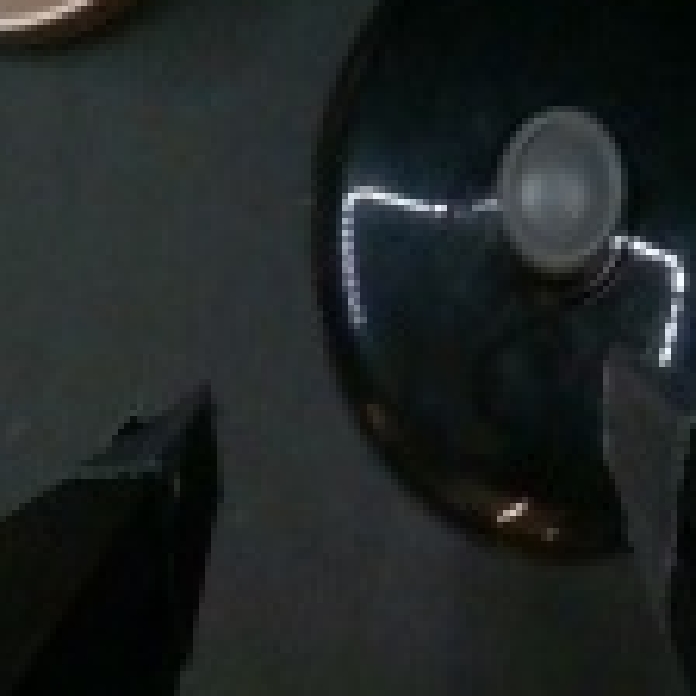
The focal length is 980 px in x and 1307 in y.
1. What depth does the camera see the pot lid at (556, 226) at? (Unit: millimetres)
204 millimetres
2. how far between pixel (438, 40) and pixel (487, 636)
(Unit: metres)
0.104 metres
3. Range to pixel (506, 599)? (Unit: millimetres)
226 millimetres
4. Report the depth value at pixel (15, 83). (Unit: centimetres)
25.3 centimetres
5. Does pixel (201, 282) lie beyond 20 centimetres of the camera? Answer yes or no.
yes
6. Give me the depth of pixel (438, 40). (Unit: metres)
0.226 metres
